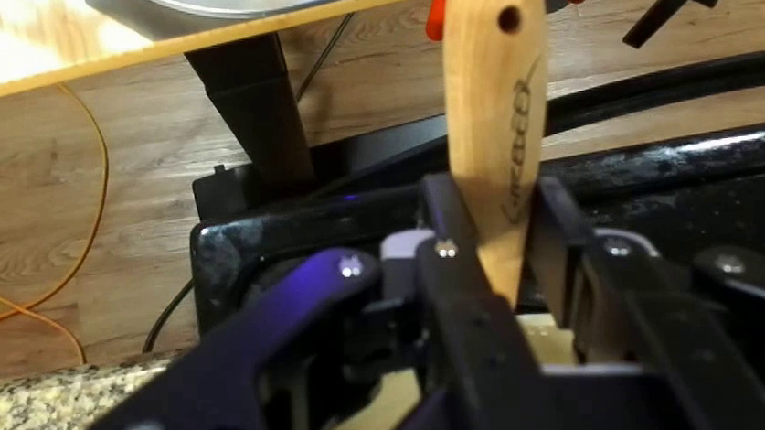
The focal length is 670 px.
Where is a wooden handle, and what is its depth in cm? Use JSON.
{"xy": [496, 26], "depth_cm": 14.0}
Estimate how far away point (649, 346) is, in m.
0.098
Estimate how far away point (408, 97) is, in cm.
133.3
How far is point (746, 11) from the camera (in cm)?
140.2
